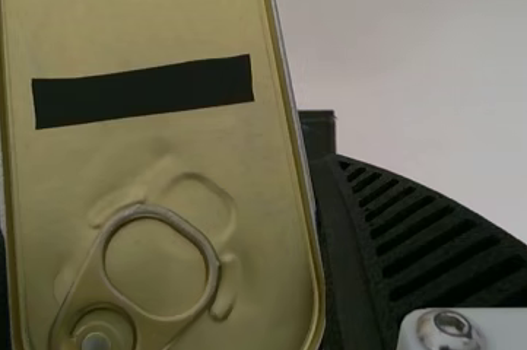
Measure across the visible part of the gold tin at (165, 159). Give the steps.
Actual span ~ 5.5 cm
Edges: (0, 174), (301, 147)
Span in the image = sqrt((301 - 0)**2 + (174 - 147)**2) = 302 px
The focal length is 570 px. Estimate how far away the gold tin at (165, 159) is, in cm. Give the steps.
Depth = focal length * actual span / span in the image = 570 * 5.5 / 302 = 10.4 cm
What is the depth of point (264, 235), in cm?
10.5
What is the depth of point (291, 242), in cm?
10.6
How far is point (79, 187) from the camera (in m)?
0.102
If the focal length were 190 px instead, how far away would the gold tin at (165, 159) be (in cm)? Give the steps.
Depth = focal length * actual span / span in the image = 190 * 5.5 / 302 = 3.5 cm
